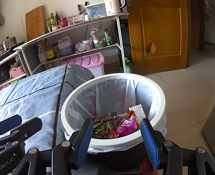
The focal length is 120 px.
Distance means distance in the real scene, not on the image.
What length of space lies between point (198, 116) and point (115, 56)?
3.911 ft

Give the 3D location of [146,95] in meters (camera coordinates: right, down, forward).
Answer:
(0.109, 0.021, 0.312)

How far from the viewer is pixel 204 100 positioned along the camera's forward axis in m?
0.802

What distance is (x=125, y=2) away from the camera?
0.769 meters

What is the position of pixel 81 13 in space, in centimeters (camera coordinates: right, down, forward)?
(-32.6, -89.7, 117.3)

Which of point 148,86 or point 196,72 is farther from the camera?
point 196,72

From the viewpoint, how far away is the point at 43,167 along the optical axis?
5.8 cm

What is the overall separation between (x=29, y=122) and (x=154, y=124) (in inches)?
7.31

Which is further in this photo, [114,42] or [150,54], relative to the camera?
[114,42]

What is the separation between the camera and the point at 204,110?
71.3 centimetres

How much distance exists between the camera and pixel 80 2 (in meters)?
1.117

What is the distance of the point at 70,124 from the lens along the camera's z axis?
0.236m

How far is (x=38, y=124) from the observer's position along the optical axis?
0.422 ft

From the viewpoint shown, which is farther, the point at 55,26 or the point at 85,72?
the point at 55,26

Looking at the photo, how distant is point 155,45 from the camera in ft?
3.794

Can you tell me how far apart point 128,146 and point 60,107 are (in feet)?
0.644

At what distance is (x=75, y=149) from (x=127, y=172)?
36.4cm

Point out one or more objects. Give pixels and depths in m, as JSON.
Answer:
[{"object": "brown wrapper", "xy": [105, 119], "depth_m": 0.322}]
